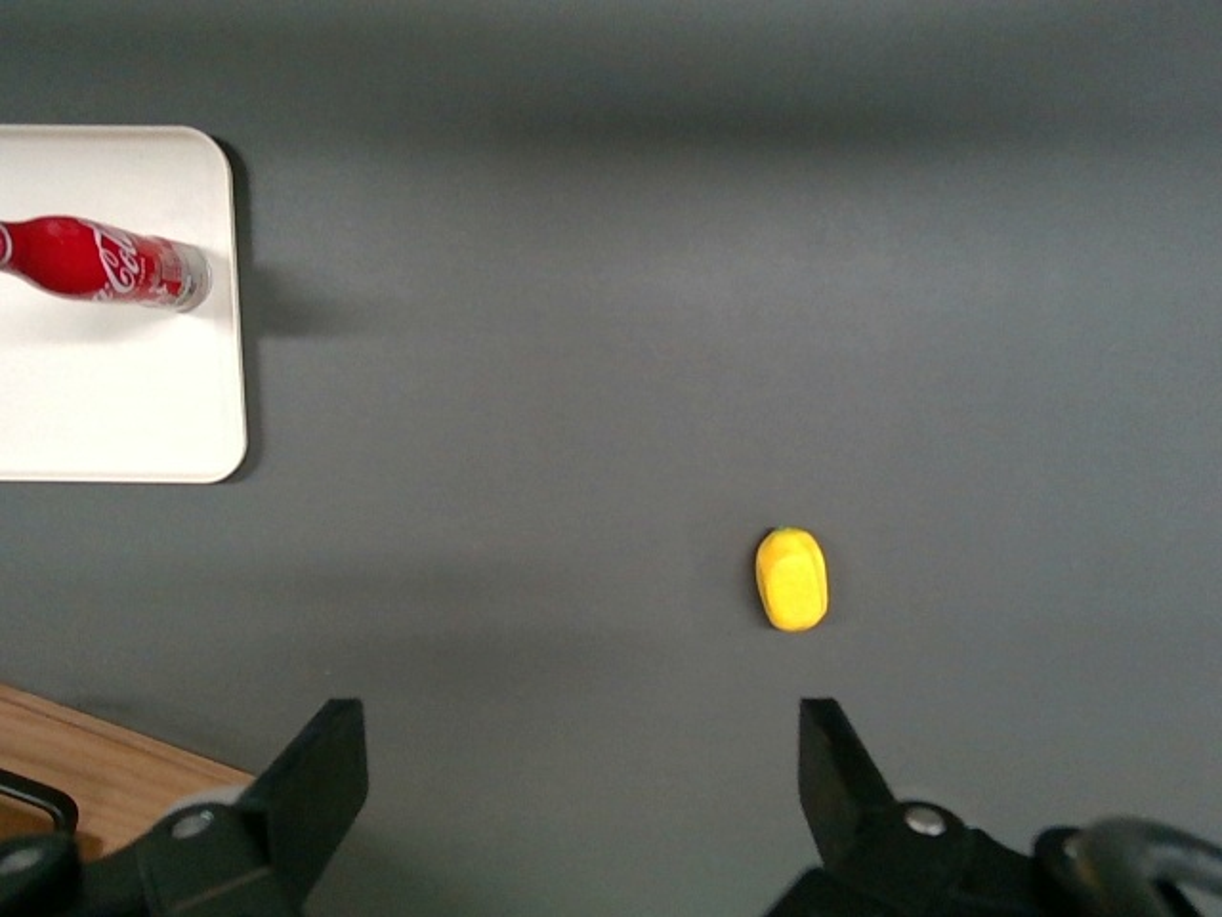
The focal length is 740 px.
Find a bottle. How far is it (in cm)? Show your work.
Pixel: (83, 258)
Opposite edges: (97, 300), (109, 226)
Size in pixels = √((109 - 97)² + (300 - 226)²) = 75 px
Actual size ≈ 4.7 cm
Distance = focal length × actual size / size in pixels = 740 × 4.7 / 75 = 46.4 cm
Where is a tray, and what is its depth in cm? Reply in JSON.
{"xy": [117, 392], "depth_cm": 56.7}
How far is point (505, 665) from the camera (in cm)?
59.5
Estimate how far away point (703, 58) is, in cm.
53.2
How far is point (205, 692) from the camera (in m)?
0.60
